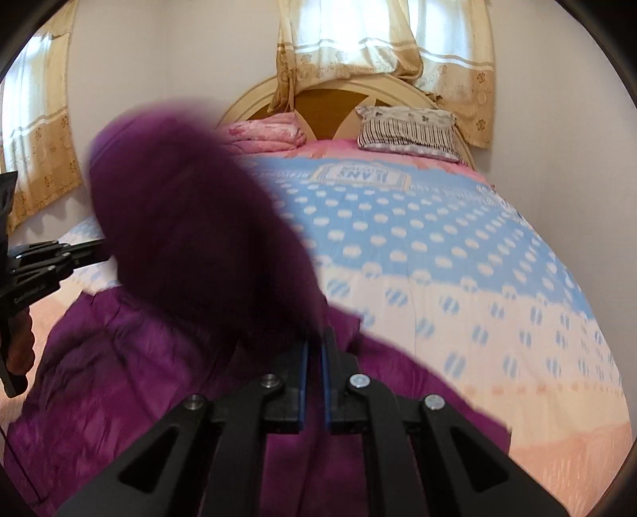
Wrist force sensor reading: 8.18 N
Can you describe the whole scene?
A bedroom with pale walls has a bed with a rounded headboard, a striped pillow and a folded pink item near the head end, and patterned curtains over bright windows. In the foreground, black gripper jaws are at a purple quilted garment, part of which is blurred. At the left edge, a hand is visible beside another black device.
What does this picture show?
A black gripper is holding a purple quilted garment in front of a bed with a blue and white patterned cover.
Depth to point x=419, y=99, please.
106.9 cm
Please give distance of the rounded headboard near x=330, y=89 from point x=467, y=92.
86.8 cm
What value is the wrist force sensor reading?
The wrist force sensor reads 8.18 N.
